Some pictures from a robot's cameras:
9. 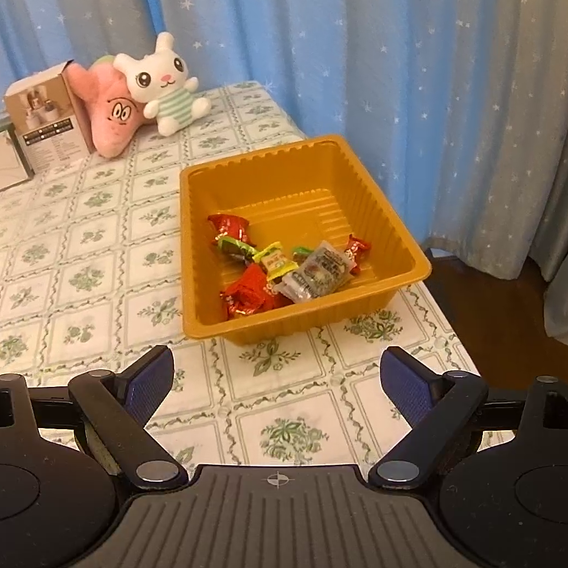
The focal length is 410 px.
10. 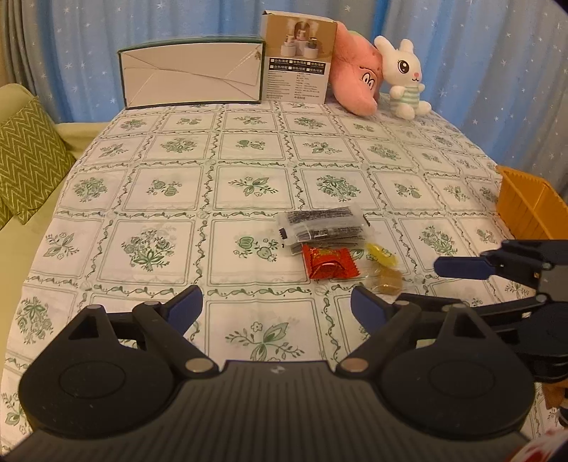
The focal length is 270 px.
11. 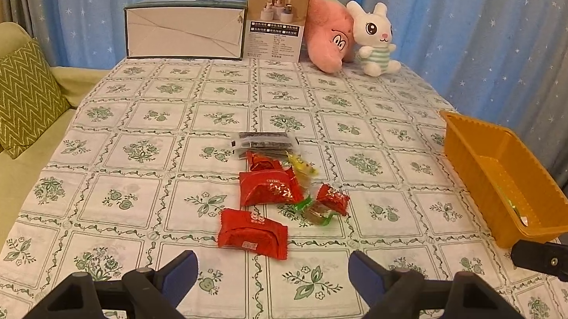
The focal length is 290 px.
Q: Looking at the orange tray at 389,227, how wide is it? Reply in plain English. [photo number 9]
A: The orange tray at 389,227 is roughly 21.5 centimetres across.
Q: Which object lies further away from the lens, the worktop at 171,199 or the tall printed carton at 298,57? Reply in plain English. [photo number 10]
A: Looking at the worktop at 171,199 and the tall printed carton at 298,57, the one further back is the tall printed carton.
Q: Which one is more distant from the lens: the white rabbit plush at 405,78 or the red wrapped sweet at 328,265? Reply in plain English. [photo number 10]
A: Comparing how far the white rabbit plush at 405,78 and the red wrapped sweet at 328,265 are from the camera, the farther is the white rabbit plush.
